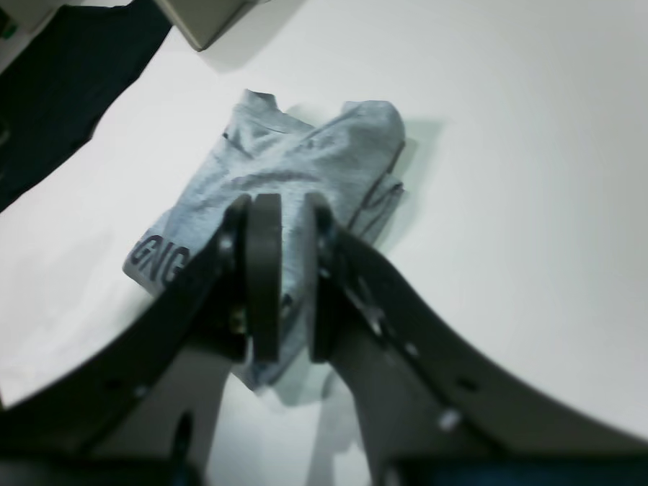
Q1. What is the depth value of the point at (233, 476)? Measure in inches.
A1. 10.0 in

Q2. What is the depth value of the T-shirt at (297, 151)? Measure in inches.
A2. 11.3 in

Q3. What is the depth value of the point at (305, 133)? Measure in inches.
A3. 13.3 in

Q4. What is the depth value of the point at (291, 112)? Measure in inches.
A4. 15.7 in

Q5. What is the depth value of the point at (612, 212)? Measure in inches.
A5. 9.5 in

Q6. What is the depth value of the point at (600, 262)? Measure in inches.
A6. 9.1 in

